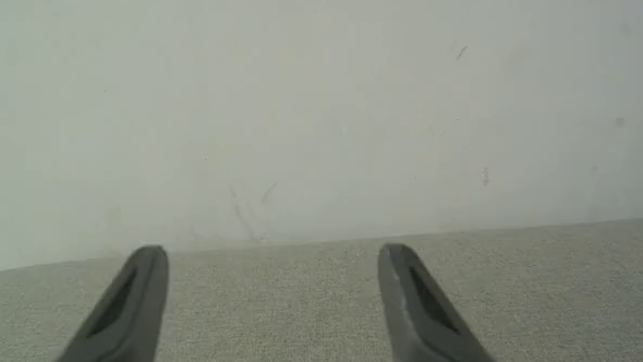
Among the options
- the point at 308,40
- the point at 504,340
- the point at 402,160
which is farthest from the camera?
the point at 402,160

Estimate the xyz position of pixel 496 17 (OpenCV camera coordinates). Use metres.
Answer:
(0.159, -0.149, 0.494)

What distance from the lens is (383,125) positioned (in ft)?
1.79

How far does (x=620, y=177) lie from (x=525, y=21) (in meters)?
0.20

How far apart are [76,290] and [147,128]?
0.627 ft

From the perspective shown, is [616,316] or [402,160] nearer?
[616,316]

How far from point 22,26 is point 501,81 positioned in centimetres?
46.4

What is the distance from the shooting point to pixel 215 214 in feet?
1.96

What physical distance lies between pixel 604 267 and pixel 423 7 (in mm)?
268

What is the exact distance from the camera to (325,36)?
0.50 meters

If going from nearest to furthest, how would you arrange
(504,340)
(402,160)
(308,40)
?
(504,340)
(308,40)
(402,160)

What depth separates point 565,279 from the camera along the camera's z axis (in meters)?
0.35

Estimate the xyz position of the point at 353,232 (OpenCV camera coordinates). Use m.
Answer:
(0.035, 0.058, 0.604)

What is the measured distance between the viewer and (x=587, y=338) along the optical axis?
0.30m

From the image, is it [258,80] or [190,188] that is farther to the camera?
[190,188]

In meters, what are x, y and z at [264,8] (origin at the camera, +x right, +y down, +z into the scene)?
(-0.053, -0.159, 0.490)

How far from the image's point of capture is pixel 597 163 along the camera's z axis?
561 millimetres

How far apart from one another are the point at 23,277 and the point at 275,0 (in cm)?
33.7

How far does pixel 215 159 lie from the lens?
56.6cm

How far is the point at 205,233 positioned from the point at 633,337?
43.9cm

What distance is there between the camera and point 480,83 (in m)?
0.52

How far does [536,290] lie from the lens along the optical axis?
34.3 centimetres

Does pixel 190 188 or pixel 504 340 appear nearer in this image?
pixel 504 340
